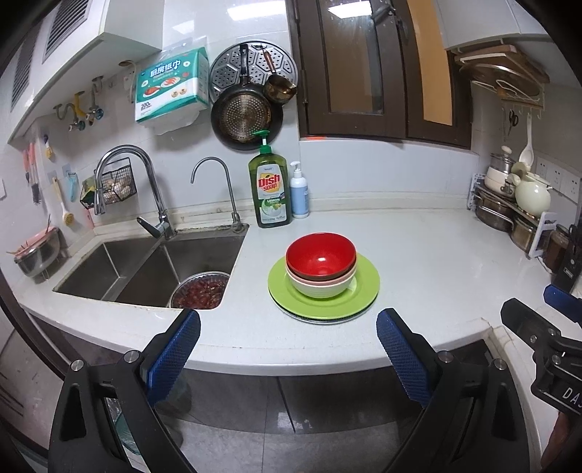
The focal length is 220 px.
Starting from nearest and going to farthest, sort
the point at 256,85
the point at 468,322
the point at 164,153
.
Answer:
the point at 468,322
the point at 256,85
the point at 164,153

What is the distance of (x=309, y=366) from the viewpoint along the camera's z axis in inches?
11.74

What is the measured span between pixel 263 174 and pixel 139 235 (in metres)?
0.601

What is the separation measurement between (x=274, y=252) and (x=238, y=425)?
2.225ft

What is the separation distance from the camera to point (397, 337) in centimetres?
8.5

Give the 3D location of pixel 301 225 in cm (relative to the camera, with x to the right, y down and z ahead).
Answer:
(3.9, -6.4, 68.6)

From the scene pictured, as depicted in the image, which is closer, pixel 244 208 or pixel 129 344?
pixel 129 344

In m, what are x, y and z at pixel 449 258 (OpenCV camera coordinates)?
(0.419, 0.031, 0.471)

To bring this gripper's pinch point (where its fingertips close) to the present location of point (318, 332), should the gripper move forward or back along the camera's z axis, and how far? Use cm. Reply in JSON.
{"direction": "forward", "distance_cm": 21.6}

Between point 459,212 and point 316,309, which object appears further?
point 459,212

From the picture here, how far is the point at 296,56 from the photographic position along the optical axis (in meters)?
0.548

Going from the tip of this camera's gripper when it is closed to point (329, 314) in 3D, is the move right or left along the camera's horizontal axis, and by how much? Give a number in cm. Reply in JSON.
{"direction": "right", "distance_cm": 6.8}

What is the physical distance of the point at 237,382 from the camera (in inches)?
14.03

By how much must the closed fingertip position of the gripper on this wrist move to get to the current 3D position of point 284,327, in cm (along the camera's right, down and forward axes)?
(-0.5, 10.2, 23.1)

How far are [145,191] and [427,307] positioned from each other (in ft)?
3.248

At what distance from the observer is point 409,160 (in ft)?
2.204

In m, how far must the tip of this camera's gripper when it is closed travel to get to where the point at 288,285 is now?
0.295

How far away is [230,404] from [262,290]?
32.5 cm

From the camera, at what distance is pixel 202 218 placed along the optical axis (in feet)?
2.579

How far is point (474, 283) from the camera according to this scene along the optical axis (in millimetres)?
378

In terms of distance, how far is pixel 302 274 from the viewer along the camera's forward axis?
1.154 ft

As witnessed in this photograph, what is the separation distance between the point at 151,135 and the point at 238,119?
0.354m

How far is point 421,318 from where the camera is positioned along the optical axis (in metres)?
0.337

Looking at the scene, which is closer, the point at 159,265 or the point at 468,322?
the point at 468,322

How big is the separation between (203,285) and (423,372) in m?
0.684

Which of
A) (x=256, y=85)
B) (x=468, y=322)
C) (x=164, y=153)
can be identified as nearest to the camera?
(x=468, y=322)

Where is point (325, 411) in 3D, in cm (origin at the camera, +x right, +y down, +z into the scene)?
(10.0, 44.5, 47.7)
